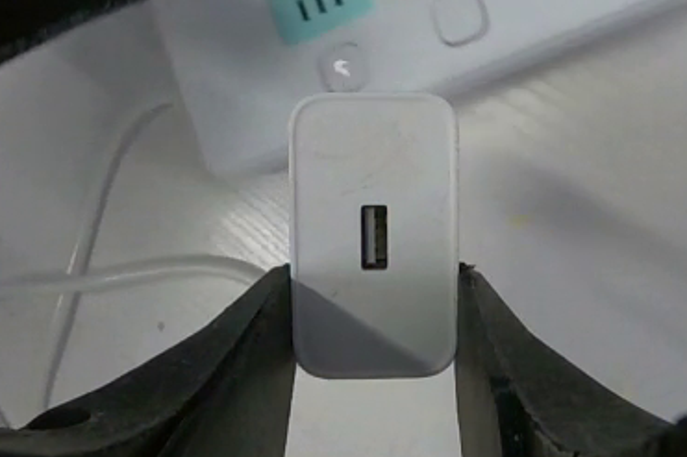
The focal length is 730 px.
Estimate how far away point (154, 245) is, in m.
0.299
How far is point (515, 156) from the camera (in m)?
0.257
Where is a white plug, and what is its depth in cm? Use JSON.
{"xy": [373, 158], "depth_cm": 13.3}
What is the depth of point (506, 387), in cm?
8.6
